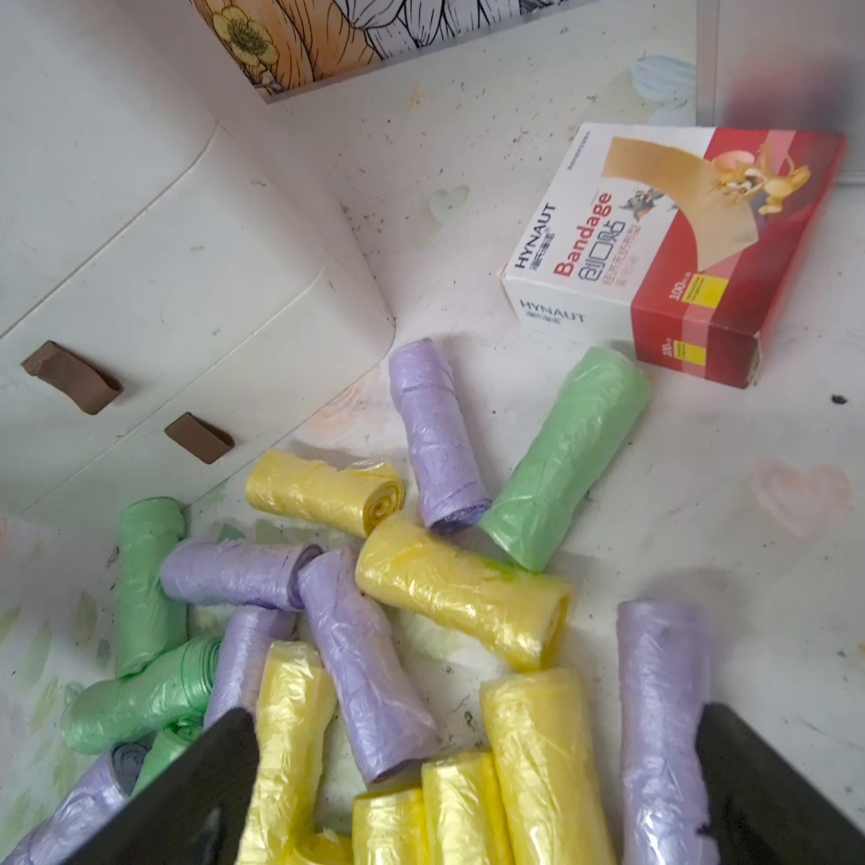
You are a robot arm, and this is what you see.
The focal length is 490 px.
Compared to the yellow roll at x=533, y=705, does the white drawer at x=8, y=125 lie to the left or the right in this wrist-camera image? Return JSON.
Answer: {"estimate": "left"}
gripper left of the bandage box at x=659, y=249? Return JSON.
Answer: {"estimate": true}
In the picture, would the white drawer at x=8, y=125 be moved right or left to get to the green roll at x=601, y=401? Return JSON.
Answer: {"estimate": "right"}
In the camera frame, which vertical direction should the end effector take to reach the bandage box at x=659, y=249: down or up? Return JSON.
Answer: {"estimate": "up"}
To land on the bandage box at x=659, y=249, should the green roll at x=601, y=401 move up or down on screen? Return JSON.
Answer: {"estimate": "up"}
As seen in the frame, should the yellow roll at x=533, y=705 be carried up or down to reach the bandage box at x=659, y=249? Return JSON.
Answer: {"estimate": "up"}
